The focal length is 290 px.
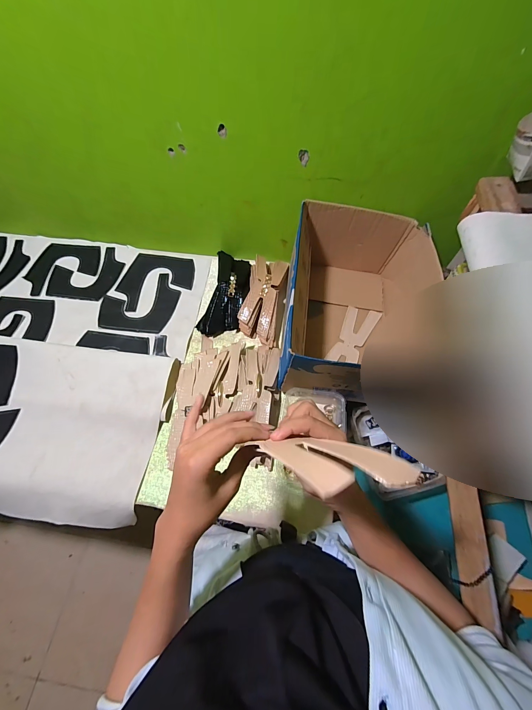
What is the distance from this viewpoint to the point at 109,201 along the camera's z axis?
0.683 meters

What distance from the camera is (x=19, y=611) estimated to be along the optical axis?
1071 mm

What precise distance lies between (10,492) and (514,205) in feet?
3.210

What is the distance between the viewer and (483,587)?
0.376 m

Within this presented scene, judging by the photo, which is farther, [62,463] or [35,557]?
[35,557]

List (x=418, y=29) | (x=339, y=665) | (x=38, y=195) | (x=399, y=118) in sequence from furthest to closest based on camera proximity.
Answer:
(x=38, y=195) → (x=399, y=118) → (x=418, y=29) → (x=339, y=665)

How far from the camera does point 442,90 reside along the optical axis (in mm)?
417

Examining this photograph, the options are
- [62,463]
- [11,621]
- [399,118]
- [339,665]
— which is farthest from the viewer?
[11,621]

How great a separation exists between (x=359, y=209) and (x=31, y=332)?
2.634ft

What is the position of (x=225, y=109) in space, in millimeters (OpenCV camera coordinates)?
(-69, -417, 485)

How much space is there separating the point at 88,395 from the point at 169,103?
0.563 meters

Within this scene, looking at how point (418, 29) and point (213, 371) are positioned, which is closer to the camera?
point (418, 29)

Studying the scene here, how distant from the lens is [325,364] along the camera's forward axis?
17.80 inches

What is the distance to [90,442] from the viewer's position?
57.5cm

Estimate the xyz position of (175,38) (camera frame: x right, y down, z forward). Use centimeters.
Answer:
(-13.1, -46.0, 41.4)

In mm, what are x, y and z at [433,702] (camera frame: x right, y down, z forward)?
(99, 205, 171)

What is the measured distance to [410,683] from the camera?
0.175 metres

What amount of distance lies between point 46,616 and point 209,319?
1.306 meters

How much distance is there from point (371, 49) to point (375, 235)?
0.313 m

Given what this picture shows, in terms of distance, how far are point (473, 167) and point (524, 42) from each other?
153mm

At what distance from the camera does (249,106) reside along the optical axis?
47.9cm

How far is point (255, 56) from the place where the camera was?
42.0 cm

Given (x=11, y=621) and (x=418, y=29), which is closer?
(x=418, y=29)
